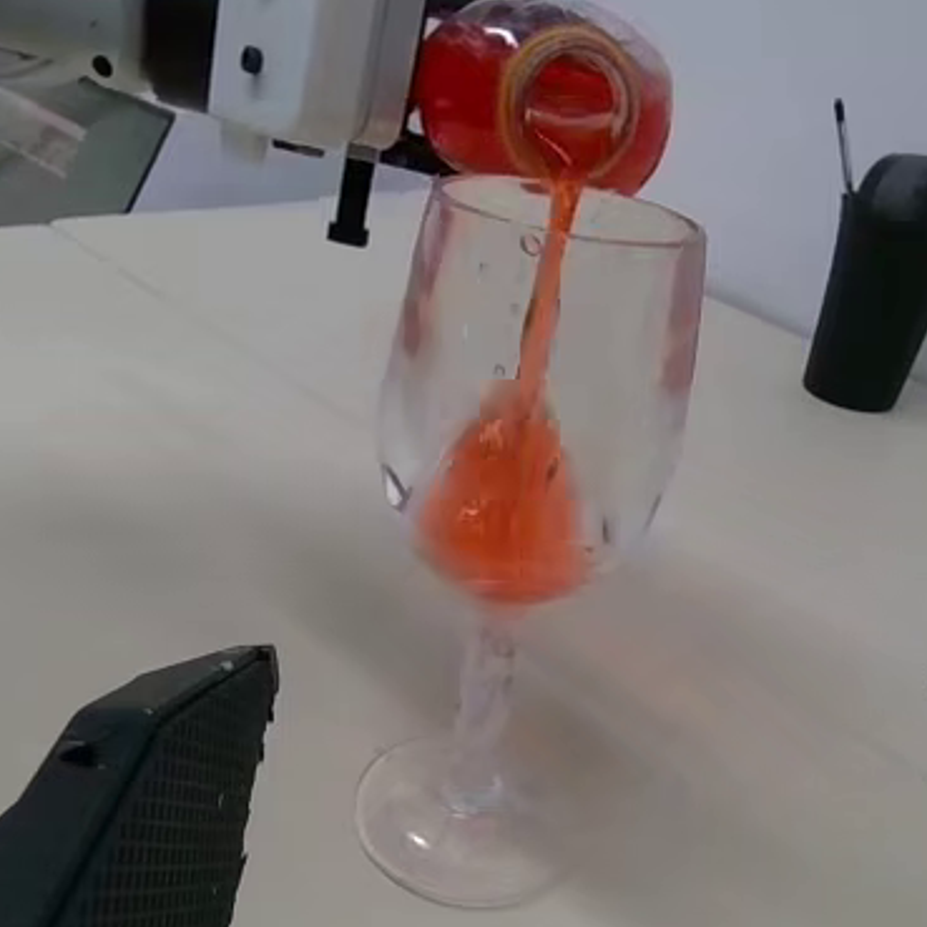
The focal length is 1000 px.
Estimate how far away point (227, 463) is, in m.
0.449
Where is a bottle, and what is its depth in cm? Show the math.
Pixel: (533, 89)
Edges: (418, 72), (670, 107)
Size in the image = sqrt((670 - 418)**2 + (107 - 72)**2) = 254 px
Real size ~ 5.8 cm
Distance = focal length * real size / size in the image = 1000 * 5.8 / 254 = 22.8 cm
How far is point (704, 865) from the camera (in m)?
0.291
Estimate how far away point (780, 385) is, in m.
0.634
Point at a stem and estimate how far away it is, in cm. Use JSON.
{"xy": [473, 787], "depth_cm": 30.2}
